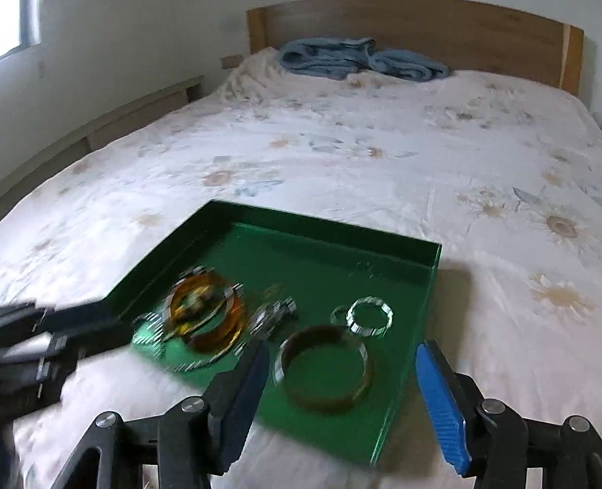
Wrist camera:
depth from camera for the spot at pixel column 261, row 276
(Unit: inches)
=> 12.9 inches
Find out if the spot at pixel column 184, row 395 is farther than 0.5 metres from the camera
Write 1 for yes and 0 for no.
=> 0
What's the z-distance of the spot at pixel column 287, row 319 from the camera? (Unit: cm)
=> 27.6 centimetres
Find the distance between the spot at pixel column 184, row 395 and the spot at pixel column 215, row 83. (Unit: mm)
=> 2167 millimetres
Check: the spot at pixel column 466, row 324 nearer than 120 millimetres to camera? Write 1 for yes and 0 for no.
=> 0
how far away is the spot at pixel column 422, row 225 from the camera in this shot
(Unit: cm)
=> 36.3 centimetres
